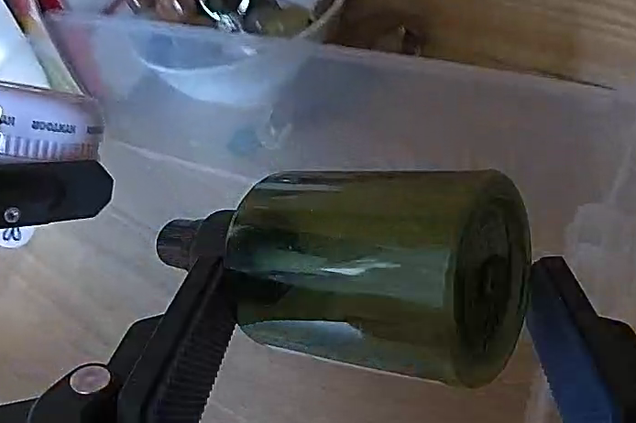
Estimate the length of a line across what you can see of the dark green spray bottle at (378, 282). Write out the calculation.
Actual span ≈ 3.7 cm
Edge pixels: (378, 171), (378, 370)
Span in pixels = 370 - 171 = 199 px
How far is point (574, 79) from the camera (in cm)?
27.3
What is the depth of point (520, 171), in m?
0.198
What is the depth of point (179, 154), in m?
0.263
